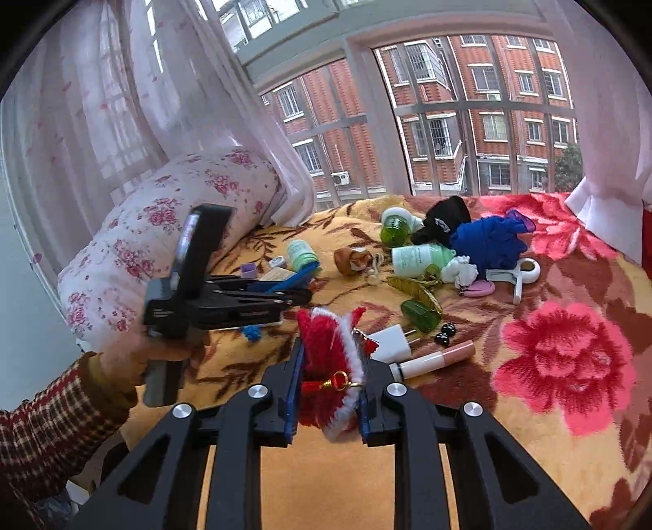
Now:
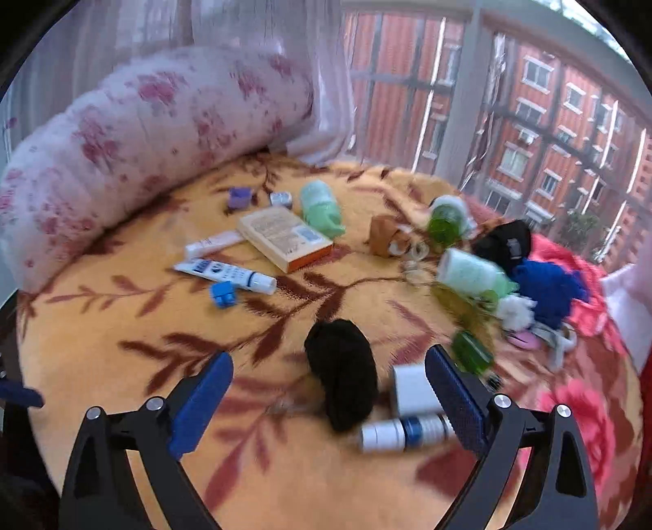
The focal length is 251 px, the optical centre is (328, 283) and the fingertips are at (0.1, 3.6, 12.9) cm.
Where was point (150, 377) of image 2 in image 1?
[215, 393]
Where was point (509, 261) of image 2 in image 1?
[446, 235]
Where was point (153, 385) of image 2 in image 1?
[219, 395]
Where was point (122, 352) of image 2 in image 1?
[196, 386]
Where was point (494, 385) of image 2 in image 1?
[450, 333]
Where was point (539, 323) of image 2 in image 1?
[490, 271]
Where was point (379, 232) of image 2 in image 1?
[341, 259]
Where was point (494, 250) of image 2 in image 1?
[432, 232]
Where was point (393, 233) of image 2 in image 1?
[349, 256]
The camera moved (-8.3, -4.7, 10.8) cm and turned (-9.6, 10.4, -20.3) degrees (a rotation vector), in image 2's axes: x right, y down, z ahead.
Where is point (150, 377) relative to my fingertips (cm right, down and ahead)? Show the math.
In image 1: (215, 393)
Lens distortion: too large to triangulate
Estimated depth ~ 15.5 cm
Right of the camera ~ -14.5 cm
Down from the camera ~ 7.7 cm
From the fingertips = (right, down, depth) - fingertips = (-14.5, 7.7, 15.5) - (0.1, 3.6, 12.9) = (-14.6, 4.1, 2.6) cm
Between the fingers? no
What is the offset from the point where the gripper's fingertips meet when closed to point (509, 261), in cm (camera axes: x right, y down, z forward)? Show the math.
In image 1: (446, 235)
Lens distortion: too large to triangulate
Estimated depth ~ 23.5 cm
Right of the camera ~ 21.2 cm
Down from the camera ~ -2.5 cm
From the fingertips = (right, down, depth) - fingertips = (21.2, -2.5, 23.5) - (0.1, 3.6, 12.9) = (21.1, -6.1, 10.6) cm
Between the fingers? no
